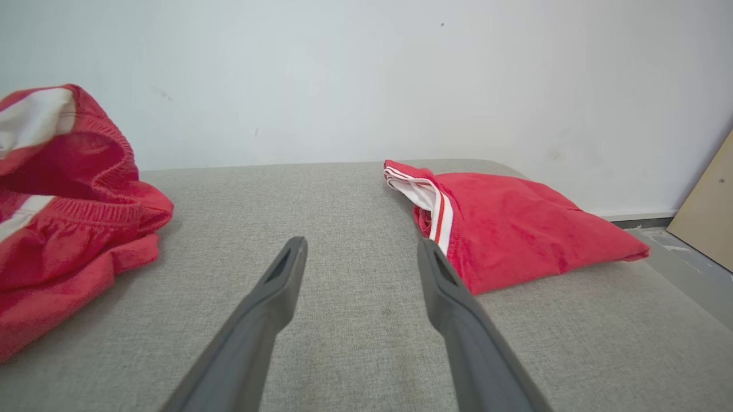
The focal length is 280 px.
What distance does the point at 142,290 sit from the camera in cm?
19.7

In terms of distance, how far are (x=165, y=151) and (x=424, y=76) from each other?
0.555 meters

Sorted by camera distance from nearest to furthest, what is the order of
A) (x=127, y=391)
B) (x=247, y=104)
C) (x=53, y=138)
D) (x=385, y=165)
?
(x=127, y=391) → (x=53, y=138) → (x=385, y=165) → (x=247, y=104)

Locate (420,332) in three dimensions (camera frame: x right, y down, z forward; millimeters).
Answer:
(35, 82, 186)

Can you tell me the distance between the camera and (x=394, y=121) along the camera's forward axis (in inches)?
23.76

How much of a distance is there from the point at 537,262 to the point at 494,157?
50.5 cm

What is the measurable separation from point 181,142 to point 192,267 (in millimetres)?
469

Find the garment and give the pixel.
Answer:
(62, 200)

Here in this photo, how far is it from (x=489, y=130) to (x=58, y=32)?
85.0 cm

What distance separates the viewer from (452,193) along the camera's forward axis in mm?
258

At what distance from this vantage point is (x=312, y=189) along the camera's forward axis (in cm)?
33.6

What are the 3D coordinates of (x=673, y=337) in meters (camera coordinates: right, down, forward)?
(0.227, 0.096, 0.196)

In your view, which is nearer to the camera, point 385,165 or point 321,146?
point 385,165

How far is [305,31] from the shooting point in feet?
1.652

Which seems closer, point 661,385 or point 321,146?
point 661,385

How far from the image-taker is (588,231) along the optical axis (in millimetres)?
245

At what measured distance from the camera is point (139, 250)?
0.204m

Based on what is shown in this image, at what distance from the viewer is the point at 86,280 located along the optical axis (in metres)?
0.173
